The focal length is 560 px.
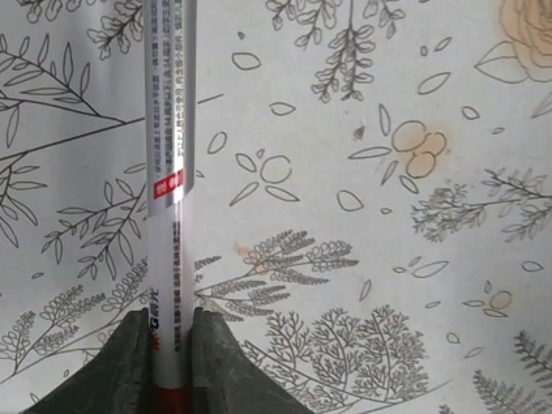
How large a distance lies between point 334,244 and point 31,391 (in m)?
0.100

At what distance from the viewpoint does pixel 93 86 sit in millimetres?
127

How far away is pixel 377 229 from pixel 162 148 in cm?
7.6

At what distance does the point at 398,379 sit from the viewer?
0.648ft

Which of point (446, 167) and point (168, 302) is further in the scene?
point (446, 167)

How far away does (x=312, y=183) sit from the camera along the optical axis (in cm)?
15.5

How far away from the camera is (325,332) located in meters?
0.179

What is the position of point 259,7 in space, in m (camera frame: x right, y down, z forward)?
(-0.004, -0.045, 0.132)

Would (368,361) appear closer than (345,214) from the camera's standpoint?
No

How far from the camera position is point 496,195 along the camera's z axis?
0.576ft

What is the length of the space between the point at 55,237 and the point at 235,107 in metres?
0.057

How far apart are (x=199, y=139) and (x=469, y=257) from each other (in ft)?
0.310

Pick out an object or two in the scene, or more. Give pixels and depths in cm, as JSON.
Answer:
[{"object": "red-and-silver marker", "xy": [171, 156], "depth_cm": 11.6}]

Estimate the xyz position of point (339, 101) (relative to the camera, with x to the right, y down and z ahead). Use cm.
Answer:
(1.5, -2.6, 14.8)

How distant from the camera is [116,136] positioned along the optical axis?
133 mm

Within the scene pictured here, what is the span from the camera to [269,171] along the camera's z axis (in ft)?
0.492

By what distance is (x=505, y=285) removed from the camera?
192mm

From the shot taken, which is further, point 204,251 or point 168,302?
point 204,251
